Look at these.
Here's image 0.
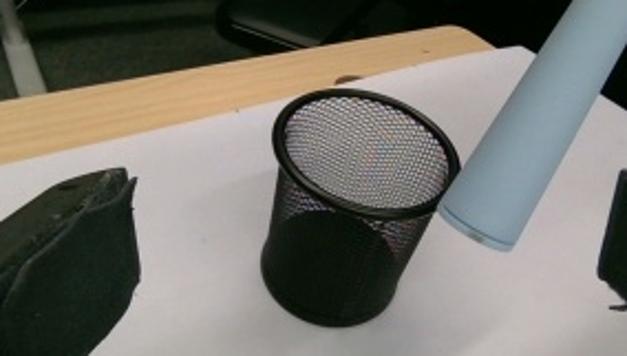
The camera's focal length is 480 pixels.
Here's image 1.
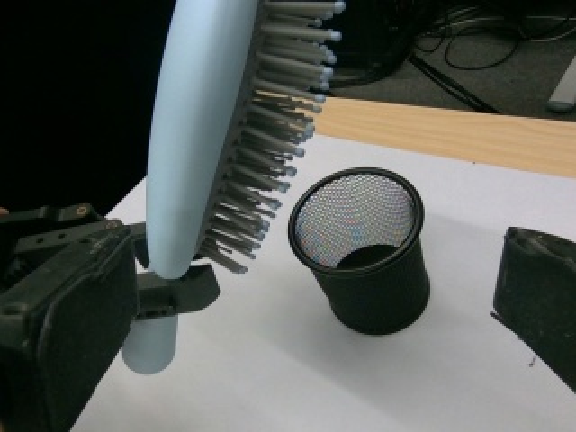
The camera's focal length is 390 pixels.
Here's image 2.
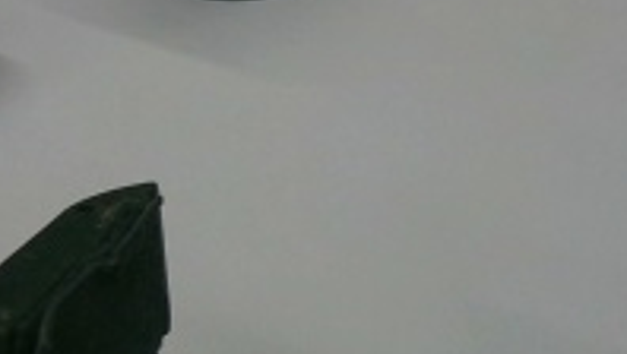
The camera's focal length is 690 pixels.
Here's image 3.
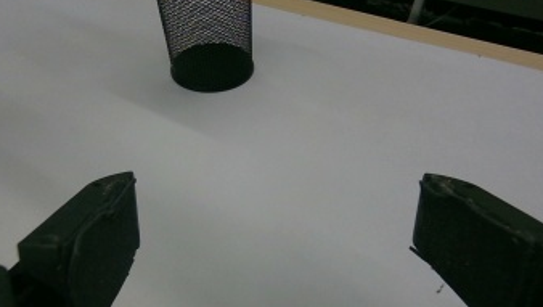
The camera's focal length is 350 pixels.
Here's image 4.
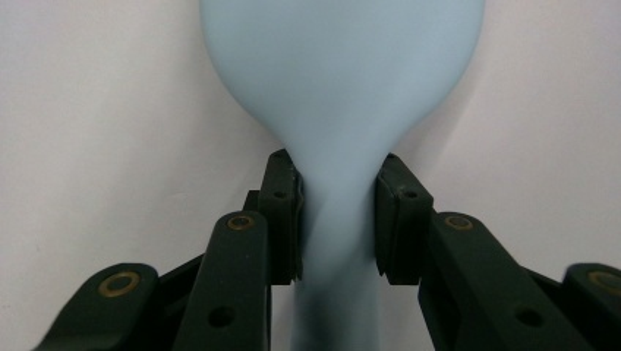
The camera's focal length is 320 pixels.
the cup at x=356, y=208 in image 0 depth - 0.20 m
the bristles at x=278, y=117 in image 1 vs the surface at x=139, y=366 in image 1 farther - the surface at x=139, y=366 in image 1
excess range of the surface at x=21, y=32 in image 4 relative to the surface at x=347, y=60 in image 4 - 0.04 m
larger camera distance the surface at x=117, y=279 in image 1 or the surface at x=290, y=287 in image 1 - the surface at x=290, y=287 in image 1
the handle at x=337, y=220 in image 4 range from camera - 0.09 m
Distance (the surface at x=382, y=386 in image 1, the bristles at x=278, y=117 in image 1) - 0.23 m
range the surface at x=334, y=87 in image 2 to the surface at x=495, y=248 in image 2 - 0.10 m
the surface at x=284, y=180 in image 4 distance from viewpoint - 0.08 m
